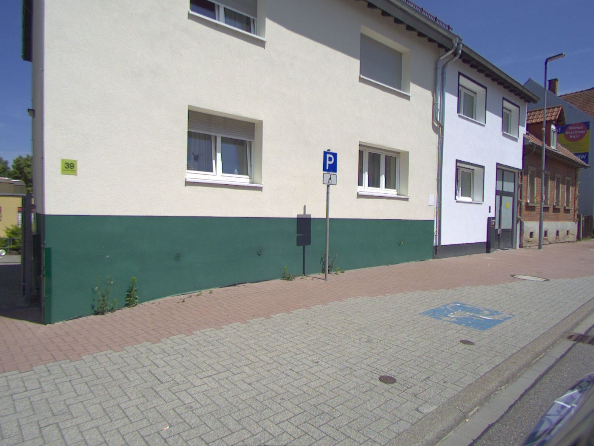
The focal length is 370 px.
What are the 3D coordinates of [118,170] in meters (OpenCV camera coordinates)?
(-2.75, -0.77, 5.48)

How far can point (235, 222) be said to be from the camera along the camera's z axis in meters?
6.85

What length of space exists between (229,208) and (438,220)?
24.6 feet

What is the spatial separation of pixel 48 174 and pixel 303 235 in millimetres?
4846

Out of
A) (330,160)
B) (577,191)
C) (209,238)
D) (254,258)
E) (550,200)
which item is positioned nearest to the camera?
(209,238)

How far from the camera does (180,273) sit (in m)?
6.10

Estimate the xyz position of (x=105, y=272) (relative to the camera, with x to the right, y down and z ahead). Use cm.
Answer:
(-285, 71, 531)

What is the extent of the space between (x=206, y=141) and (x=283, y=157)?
5.25 ft

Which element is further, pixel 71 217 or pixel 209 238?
pixel 209 238

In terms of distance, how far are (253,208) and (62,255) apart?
11.0 feet

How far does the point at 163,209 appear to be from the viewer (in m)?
5.93

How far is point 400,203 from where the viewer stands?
10358 mm

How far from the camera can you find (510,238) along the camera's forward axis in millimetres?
16400

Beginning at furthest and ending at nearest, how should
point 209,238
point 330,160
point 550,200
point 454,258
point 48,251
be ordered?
point 550,200 > point 454,258 > point 330,160 > point 209,238 > point 48,251

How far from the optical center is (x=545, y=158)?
17.1 metres

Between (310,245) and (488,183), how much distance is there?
9.27 meters

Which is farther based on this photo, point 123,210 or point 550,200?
point 550,200

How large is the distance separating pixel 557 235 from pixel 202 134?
20.9m

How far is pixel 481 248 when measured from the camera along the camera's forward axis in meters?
14.0

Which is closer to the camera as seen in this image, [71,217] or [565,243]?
[71,217]

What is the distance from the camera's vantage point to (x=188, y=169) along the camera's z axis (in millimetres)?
7153

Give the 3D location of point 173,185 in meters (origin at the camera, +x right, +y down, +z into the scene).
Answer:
(-2.08, -0.61, 6.08)

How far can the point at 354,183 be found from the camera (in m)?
9.12
